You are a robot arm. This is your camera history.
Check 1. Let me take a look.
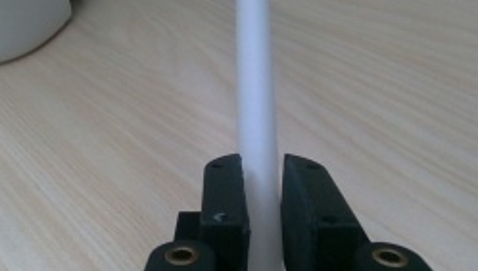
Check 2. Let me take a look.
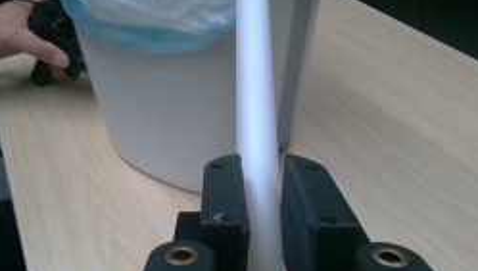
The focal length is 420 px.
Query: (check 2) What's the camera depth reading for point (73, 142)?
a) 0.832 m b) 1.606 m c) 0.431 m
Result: c
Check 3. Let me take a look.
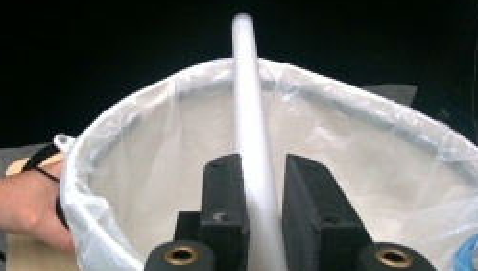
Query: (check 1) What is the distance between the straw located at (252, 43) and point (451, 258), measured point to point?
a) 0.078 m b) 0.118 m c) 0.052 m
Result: b
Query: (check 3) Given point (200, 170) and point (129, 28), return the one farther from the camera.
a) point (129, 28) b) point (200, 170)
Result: a
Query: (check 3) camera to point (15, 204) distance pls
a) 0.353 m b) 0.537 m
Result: a
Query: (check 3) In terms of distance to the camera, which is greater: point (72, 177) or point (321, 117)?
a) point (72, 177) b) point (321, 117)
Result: b
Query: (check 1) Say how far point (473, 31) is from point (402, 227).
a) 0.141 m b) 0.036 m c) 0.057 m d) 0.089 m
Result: a
